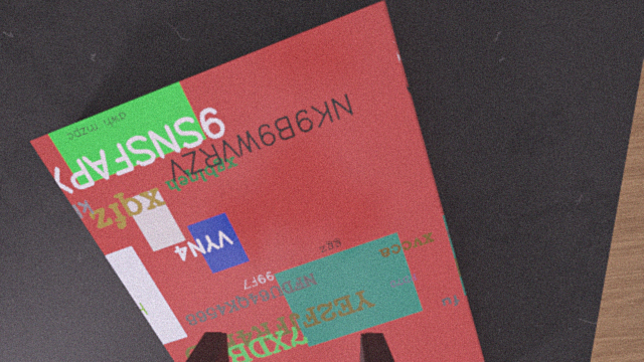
Which one is more in the foreground, point [62, 140] or point [498, 171]?
Answer: point [62, 140]
Checking: how far is the book at [277, 204] from my camera right now? Report lengths in inches. Round it. Just the number.
Answer: 5
Where along the depth axis is point [575, 260], counting from the camera? Report lengths in inches. Round it. Just the number.
Answer: 7
Camera-wise, point [547, 30] or point [619, 289], which is closer?
Answer: point [547, 30]
Find the depth of point [542, 56]. Report lengths in inches. Round it. Just the number.
Answer: 5
Please tell me the depth of point [339, 212] as seen from the camera. Report lengths in inches. Round it. Just the number.
Answer: 6
What's the straight distance from point [62, 140] over to the book at [277, 204]? Report lengths in inches. Round it. Just the number.
Answer: 3
